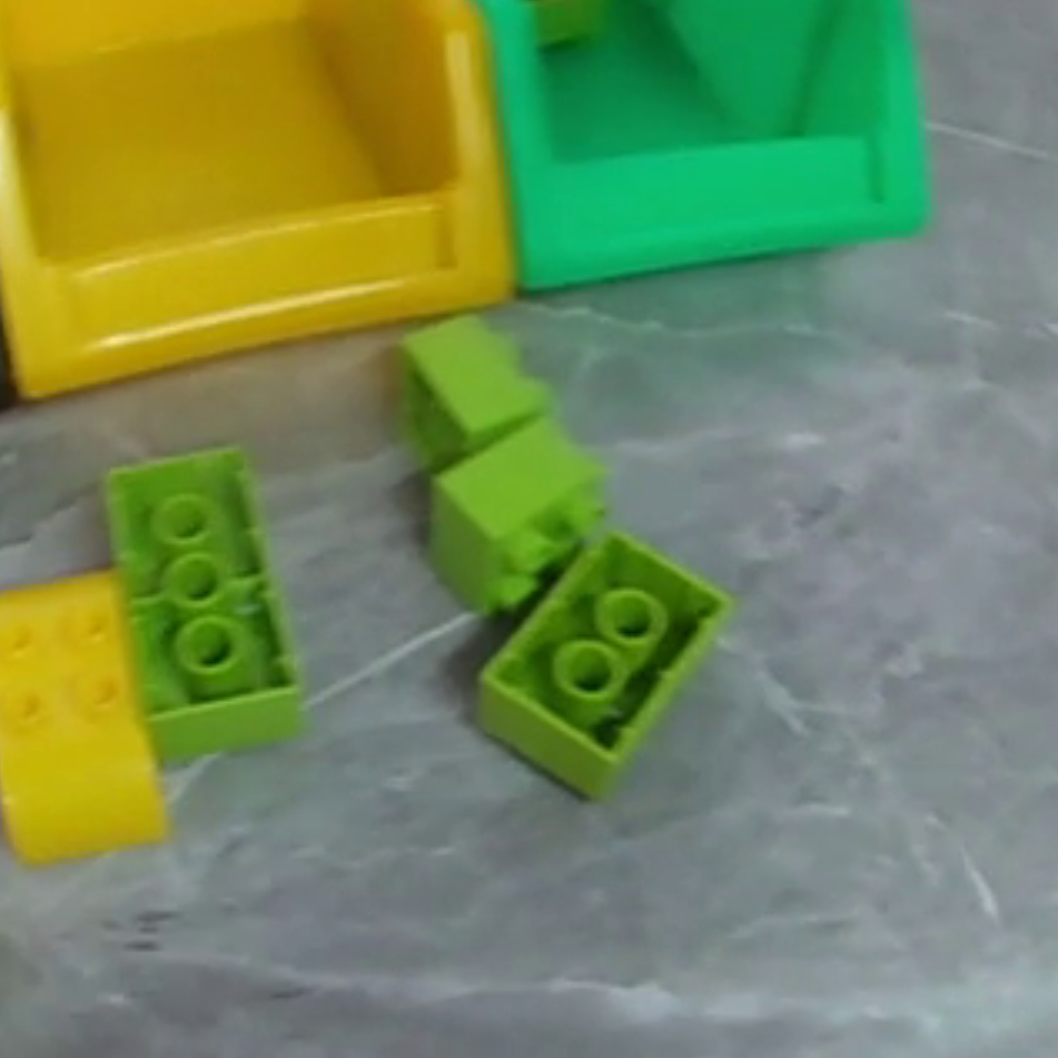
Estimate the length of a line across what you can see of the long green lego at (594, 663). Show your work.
Actual span: about 5.2 cm
Endpoints: (529, 757), (667, 560)
Apparent span = sqrt((667 - 529)^2 + (757 - 560)^2) = 241 px
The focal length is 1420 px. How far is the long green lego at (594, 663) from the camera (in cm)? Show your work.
Depth = focal length * actual span / apparent span = 1420 * 5.2 / 241 = 30.6 cm
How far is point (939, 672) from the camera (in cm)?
31.3
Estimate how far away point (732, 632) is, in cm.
31.6
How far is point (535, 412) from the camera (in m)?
0.31
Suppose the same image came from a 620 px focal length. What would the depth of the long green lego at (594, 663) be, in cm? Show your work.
Depth = focal length * actual span / apparent span = 620 * 5.2 / 241 = 13.4 cm
